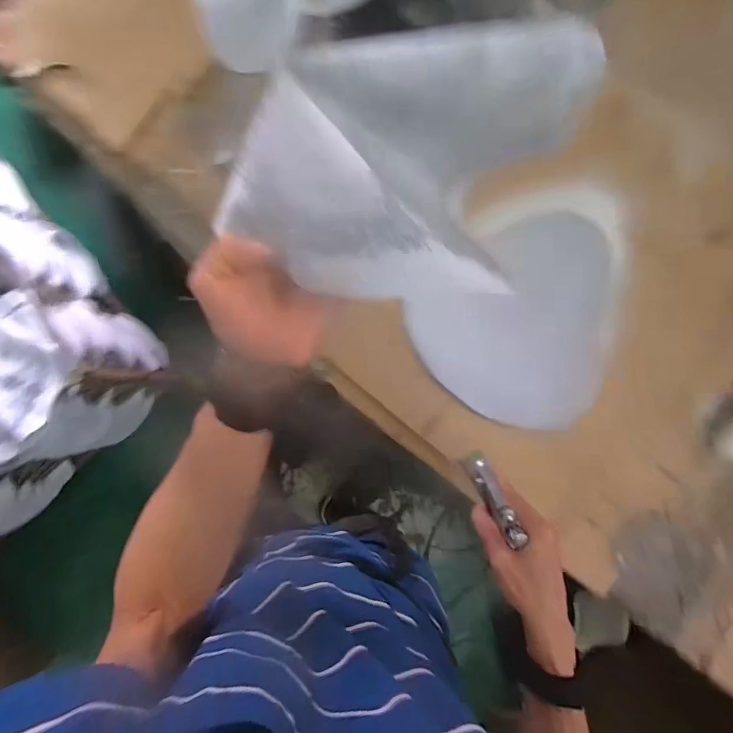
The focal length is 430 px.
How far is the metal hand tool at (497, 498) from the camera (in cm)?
44.9
